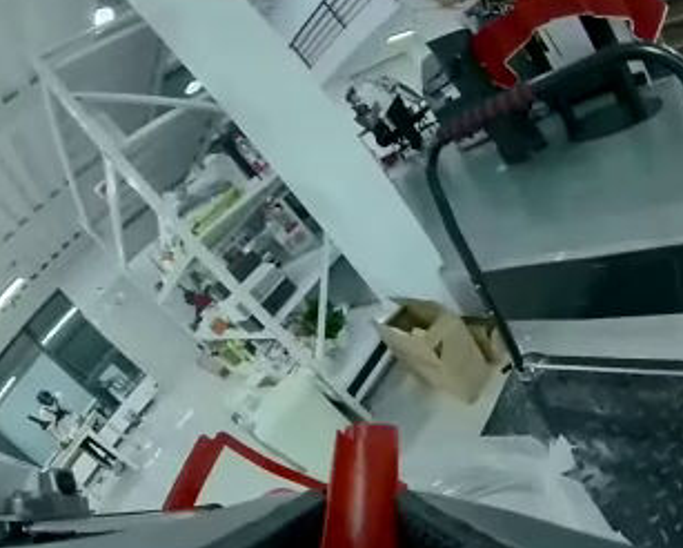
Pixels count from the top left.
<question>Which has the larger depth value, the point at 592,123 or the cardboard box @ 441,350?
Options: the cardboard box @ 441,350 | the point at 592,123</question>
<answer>the point at 592,123</answer>
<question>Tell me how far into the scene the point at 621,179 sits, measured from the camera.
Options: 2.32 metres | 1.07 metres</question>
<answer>1.07 metres</answer>
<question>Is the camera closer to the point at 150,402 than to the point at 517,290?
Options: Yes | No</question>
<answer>No</answer>
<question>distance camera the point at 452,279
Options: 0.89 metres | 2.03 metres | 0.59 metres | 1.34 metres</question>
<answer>1.34 metres</answer>
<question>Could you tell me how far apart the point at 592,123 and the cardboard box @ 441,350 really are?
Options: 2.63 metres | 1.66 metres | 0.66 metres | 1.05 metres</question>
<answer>1.66 metres</answer>
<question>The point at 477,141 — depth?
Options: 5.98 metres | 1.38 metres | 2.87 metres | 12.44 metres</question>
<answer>2.87 metres</answer>
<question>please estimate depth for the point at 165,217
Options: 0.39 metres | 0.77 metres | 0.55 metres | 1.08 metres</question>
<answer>1.08 metres</answer>
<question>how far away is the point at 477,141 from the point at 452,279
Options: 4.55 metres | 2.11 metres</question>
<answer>2.11 metres</answer>
